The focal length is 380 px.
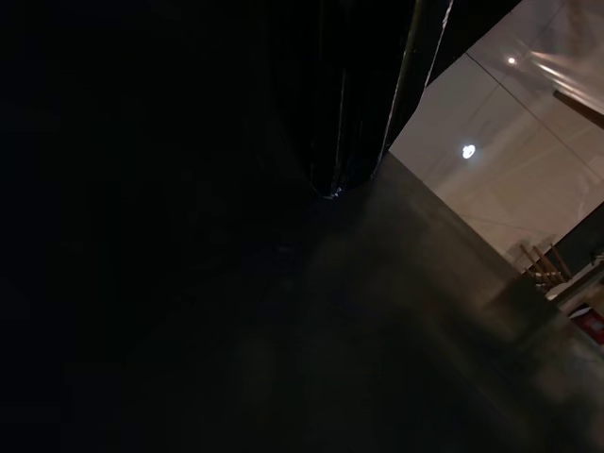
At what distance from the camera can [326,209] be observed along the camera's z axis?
0.330 feet

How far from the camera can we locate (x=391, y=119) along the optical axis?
7.4 centimetres

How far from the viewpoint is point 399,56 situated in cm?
6.1

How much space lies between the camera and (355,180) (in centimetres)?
8.8
